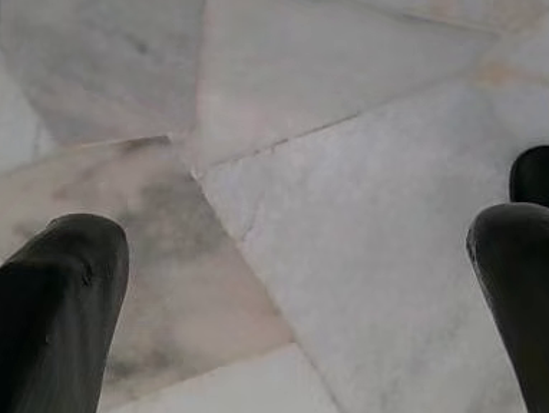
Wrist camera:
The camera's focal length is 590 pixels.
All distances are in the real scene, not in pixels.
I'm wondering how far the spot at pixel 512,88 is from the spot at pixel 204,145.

13.4 inches

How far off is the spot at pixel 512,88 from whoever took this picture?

23.4 inches

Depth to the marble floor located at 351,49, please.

25.0 inches

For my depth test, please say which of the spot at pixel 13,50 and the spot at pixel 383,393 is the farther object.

the spot at pixel 13,50

